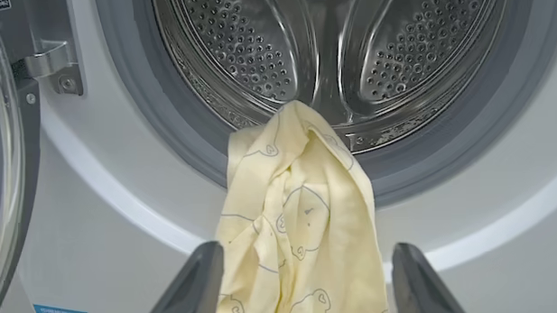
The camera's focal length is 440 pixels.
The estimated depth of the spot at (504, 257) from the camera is 37 centimetres.
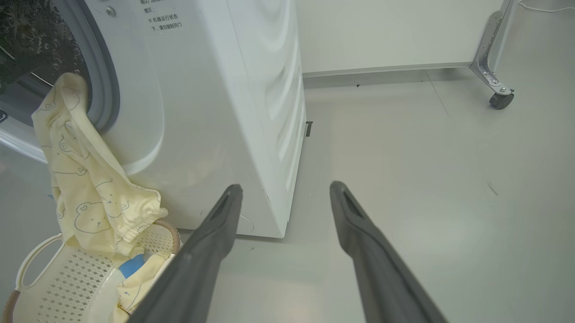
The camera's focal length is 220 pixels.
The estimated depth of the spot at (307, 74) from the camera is 85 centimetres.
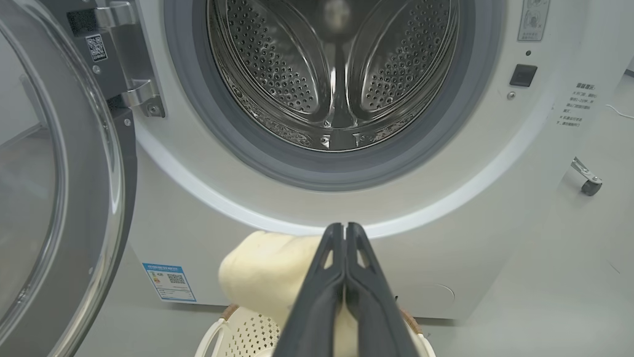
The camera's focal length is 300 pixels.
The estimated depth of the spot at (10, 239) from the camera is 22 centimetres.
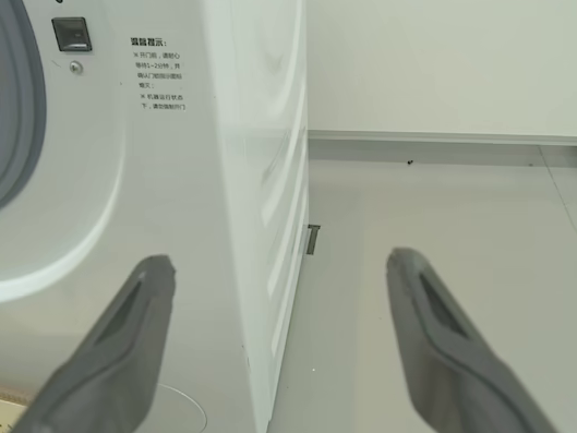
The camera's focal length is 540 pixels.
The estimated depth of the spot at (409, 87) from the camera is 98 centimetres.
